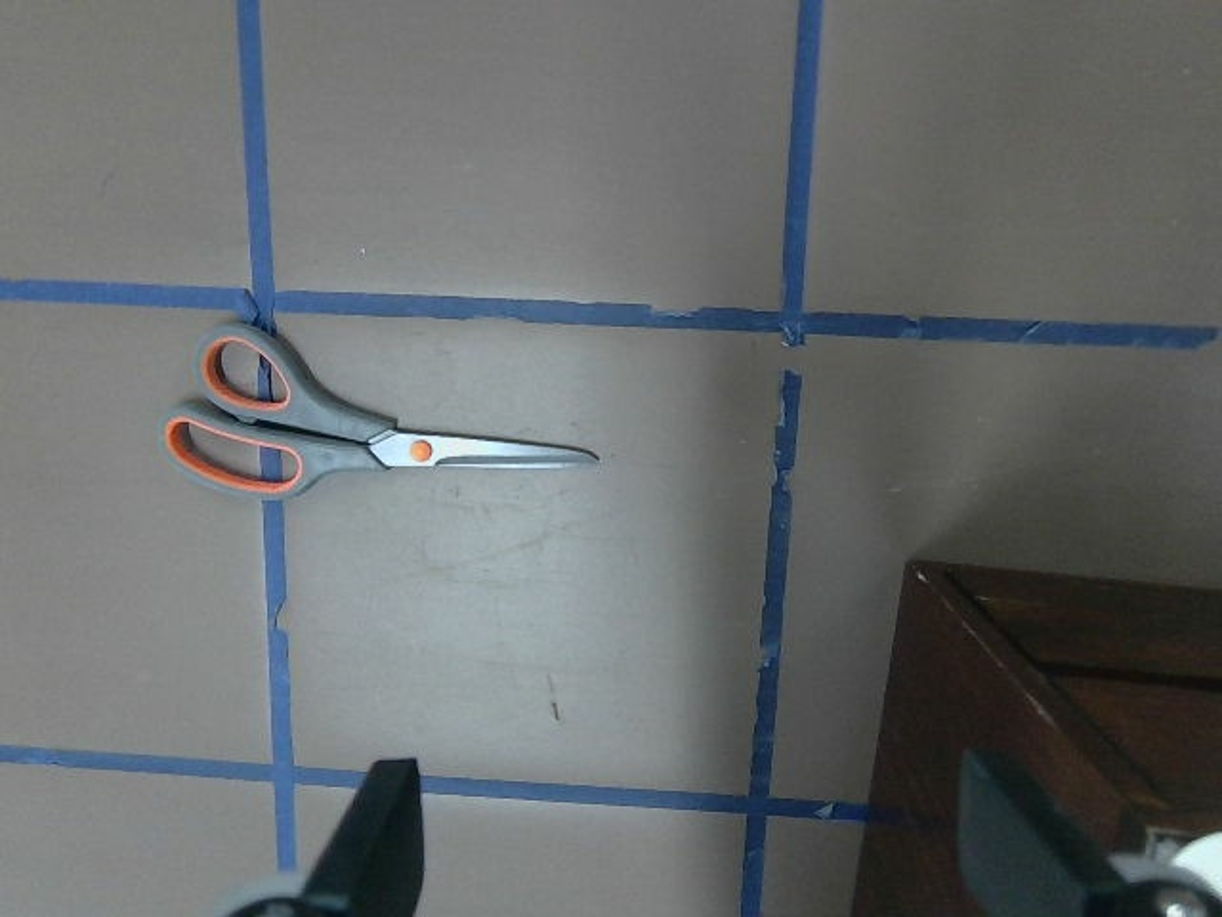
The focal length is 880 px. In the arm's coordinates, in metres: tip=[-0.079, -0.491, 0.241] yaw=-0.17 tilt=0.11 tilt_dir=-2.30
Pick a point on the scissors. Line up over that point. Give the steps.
Scissors: at (329, 438)
Spot straight below the gripper: (674, 478)
Gap right in the picture ≈ -0.161 m
Gap up in the picture ≈ 0.018 m
Picture right, in the arm's axes = (cos(yaw), sin(yaw)) = (cos(-0.17), sin(-0.17)) = (0.986, -0.169)
Picture up, in the arm's axes = (-sin(yaw), cos(yaw)) = (0.169, 0.986)
Move = gap right × picture right + gap up × picture up = -0.161 × (0.986, -0.169) + 0.018 × (0.169, 0.986) = (-0.156, 0.045) m
Target = tip + move = (-0.079, -0.491) + (-0.156, 0.045) = (-0.235, -0.446) m
Distance to move = √((-0.156)² + 0.045²) = 0.162 m
Lined up to begin with (within 0.02 m)? 0.162 ≥ 0.02, so no
